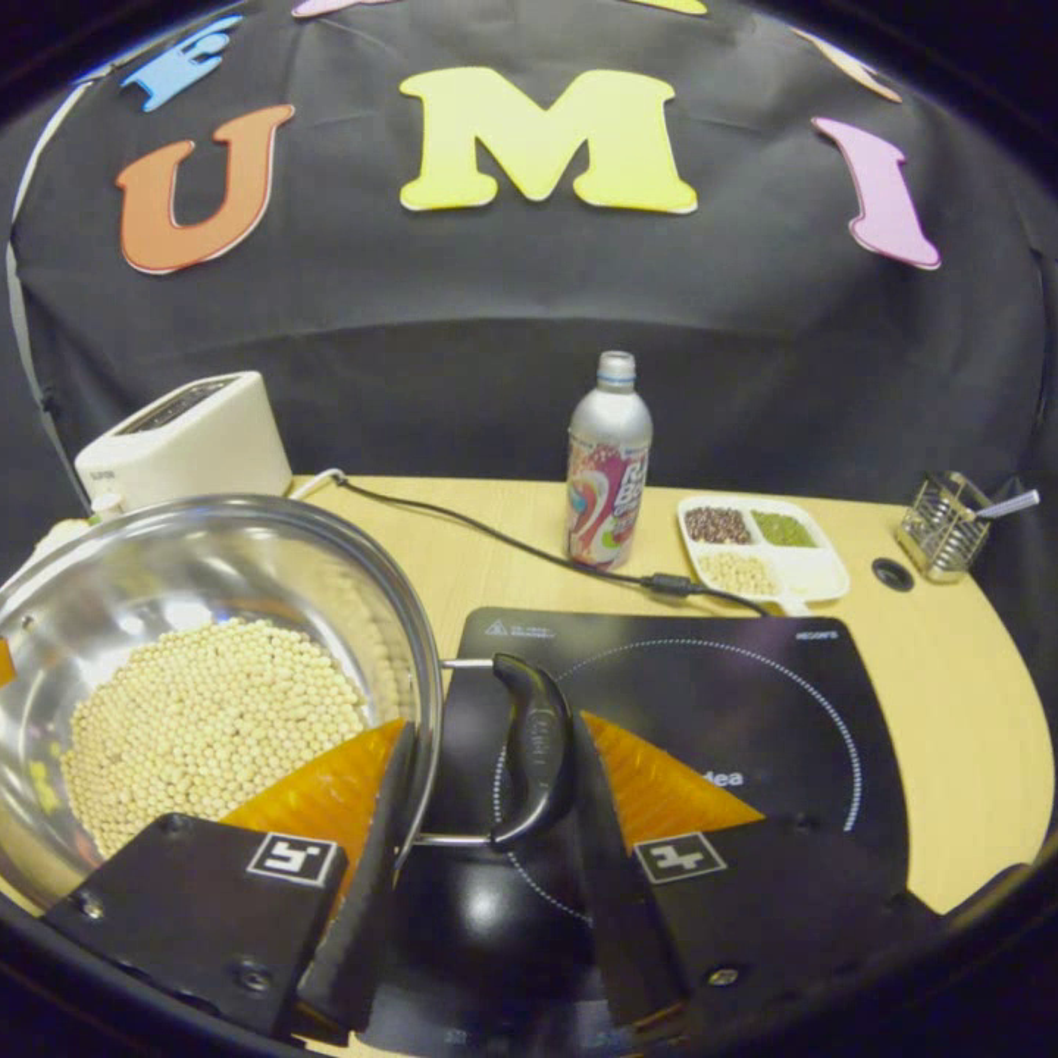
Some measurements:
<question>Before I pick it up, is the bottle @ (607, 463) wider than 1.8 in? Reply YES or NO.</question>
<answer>YES.</answer>
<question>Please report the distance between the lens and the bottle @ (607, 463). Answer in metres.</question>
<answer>0.344 m.</answer>
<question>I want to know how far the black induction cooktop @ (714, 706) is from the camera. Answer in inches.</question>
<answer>8.8 in.</answer>
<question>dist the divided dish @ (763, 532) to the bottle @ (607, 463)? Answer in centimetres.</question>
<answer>20.9 cm.</answer>
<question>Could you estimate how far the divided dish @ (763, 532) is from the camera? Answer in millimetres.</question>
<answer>415 mm.</answer>
